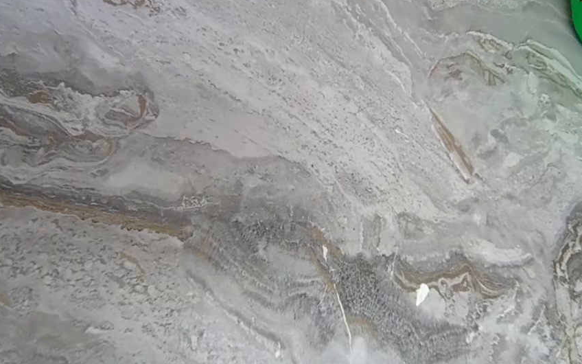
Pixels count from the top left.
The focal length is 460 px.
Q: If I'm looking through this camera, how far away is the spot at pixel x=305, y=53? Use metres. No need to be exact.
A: 0.28 m
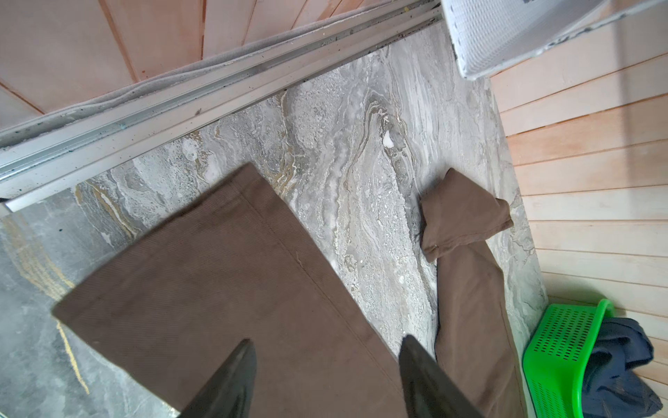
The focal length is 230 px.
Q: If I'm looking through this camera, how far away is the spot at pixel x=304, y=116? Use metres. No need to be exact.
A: 0.25 m
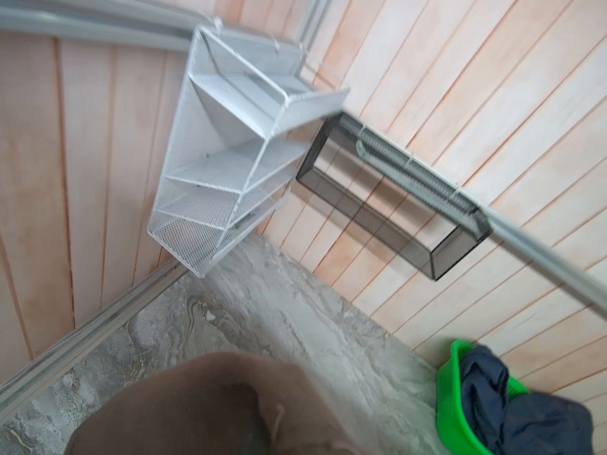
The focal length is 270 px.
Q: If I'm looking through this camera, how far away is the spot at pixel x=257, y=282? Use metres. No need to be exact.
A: 0.66 m
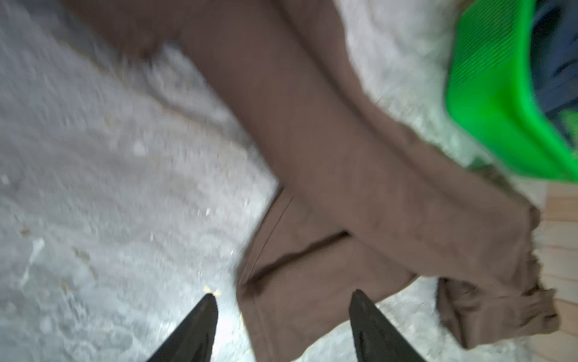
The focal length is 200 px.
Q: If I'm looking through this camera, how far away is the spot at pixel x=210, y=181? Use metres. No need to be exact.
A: 0.18 m
